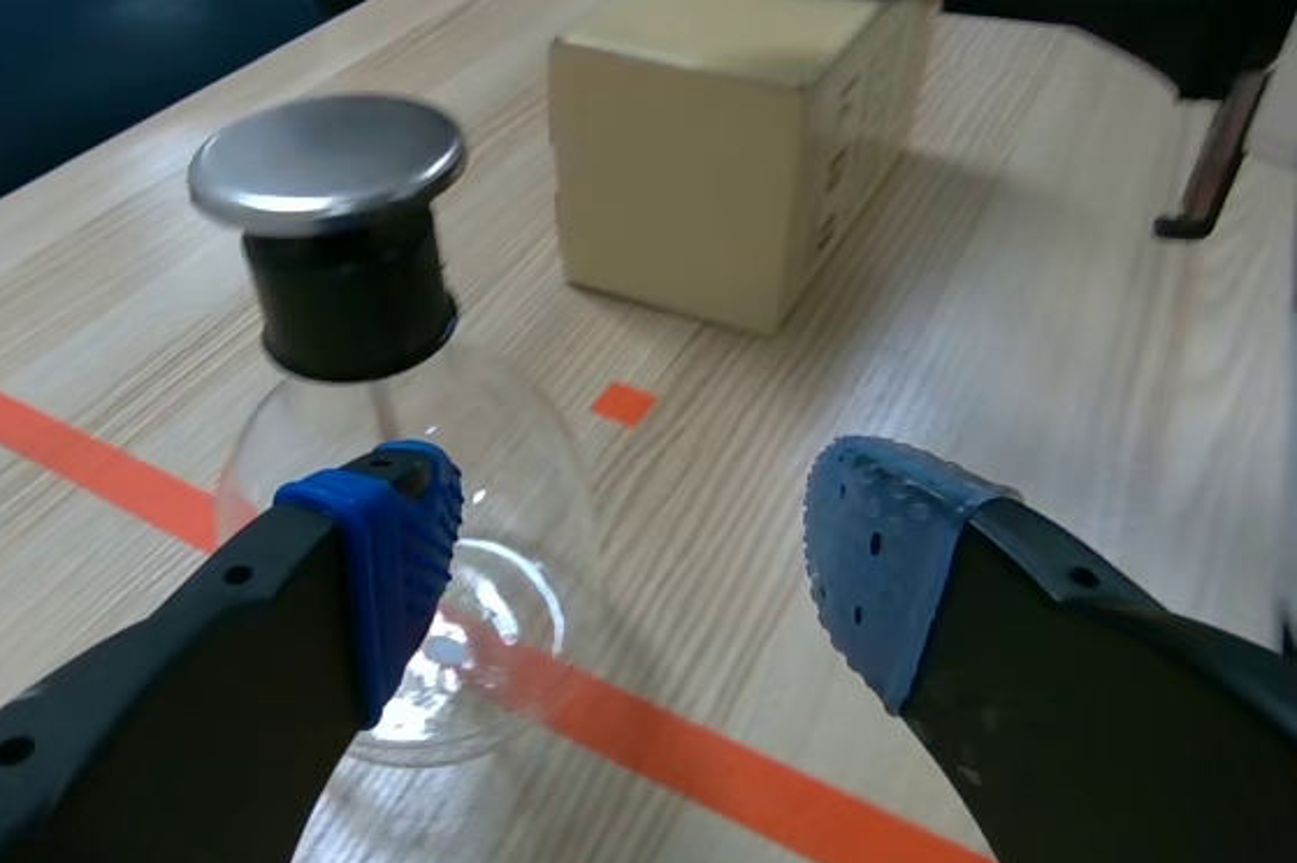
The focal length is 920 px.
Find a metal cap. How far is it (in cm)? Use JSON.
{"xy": [330, 163], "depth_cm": 15.8}
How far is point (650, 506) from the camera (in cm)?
30.1
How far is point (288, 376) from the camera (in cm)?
18.2
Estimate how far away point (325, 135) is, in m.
0.17
